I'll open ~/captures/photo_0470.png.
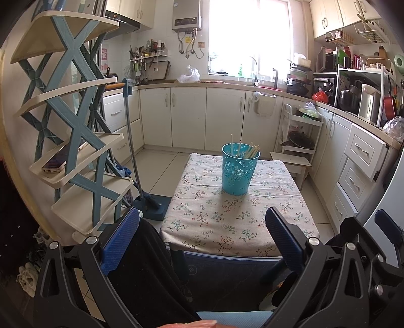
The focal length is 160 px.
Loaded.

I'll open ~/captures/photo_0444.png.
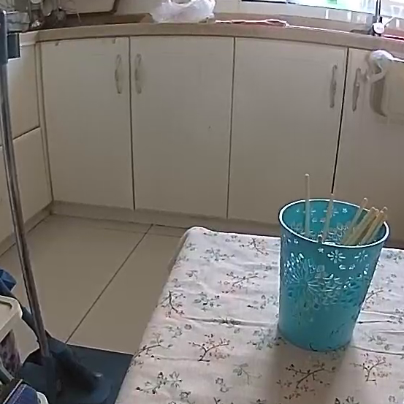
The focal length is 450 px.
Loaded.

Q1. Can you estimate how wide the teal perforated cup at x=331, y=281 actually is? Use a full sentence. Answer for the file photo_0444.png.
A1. A gripper closing on the teal perforated cup at x=331, y=281 needs an opening of about 11.3 centimeters.

